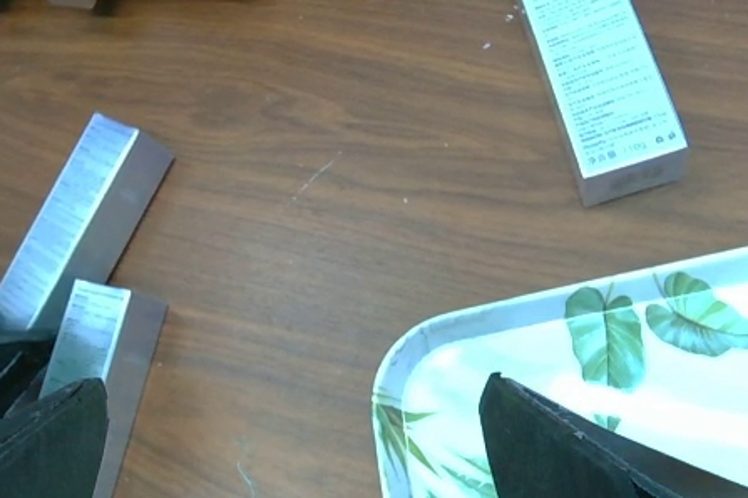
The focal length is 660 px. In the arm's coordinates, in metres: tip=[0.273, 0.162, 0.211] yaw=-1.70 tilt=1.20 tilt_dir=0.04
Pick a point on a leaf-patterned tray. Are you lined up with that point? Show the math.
Leaf-patterned tray: at (691, 355)
Spot straight below the gripper: (454, 449)
Offset right in the image ≈ 0.106 m
Offset up in the image ≈ 0.037 m
Image right, in the arm's axes = (cos(yaw), sin(yaw)) = (cos(-1.70), sin(-1.70)) = (-0.129, -0.992)
Image up, in the arm's axes = (-sin(yaw), cos(yaw)) = (0.992, -0.129)
Move = offset right * image right + offset up * image up = 0.106 * (-0.129, -0.992) + 0.037 * (0.992, -0.129) = (0.023, -0.110) m
New position = tip + move = (0.273, 0.162) + (0.023, -0.110) = (0.296, 0.052) m
Length of the move = sqrt(0.023^2 + (-0.110)^2) = 0.112 m
Lined up (within 0.02 m)? 0.112 >= 0.02, so no
